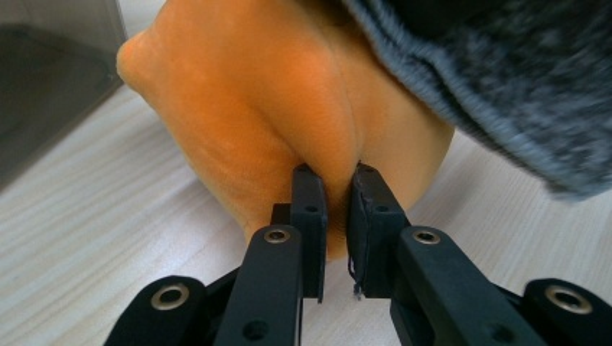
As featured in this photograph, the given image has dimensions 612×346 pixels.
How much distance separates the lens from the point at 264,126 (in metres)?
0.092

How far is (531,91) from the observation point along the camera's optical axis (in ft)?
0.292

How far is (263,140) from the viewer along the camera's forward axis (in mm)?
94

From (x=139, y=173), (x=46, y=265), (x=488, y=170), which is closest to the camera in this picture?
(x=46, y=265)

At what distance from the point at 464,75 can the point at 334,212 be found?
0.184ft

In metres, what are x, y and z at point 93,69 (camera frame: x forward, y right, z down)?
(0.184, -0.125, -0.061)

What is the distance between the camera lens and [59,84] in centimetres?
17.0

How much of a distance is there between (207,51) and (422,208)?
0.451 feet

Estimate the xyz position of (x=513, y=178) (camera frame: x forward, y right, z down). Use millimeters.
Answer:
(197, 132, 4)

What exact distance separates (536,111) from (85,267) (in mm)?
181

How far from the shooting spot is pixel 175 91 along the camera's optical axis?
0.325 ft

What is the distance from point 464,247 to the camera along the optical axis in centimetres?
16.4

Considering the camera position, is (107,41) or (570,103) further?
(107,41)

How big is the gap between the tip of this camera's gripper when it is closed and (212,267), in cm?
7.2

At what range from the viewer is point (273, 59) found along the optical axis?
9.3 cm

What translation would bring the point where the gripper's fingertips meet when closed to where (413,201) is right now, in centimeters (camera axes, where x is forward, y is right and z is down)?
(2.7, 3.8, 0.6)

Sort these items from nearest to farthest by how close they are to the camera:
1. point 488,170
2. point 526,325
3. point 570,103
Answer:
point 526,325, point 570,103, point 488,170

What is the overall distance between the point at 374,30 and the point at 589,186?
7.6 cm

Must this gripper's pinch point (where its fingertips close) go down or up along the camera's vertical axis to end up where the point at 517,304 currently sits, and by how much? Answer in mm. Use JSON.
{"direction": "down", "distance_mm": 18}

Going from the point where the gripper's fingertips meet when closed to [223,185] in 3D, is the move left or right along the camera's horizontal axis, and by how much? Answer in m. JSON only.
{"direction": "left", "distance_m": 0.038}

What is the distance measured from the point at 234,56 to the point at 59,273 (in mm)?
123

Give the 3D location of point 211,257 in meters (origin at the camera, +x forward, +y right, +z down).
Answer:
(0.147, -0.044, 0.040)

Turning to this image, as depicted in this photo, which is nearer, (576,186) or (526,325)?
(526,325)

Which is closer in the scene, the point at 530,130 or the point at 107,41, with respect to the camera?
the point at 530,130

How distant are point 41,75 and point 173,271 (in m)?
0.127

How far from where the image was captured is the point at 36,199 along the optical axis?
153mm

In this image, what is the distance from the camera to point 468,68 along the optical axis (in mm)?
91
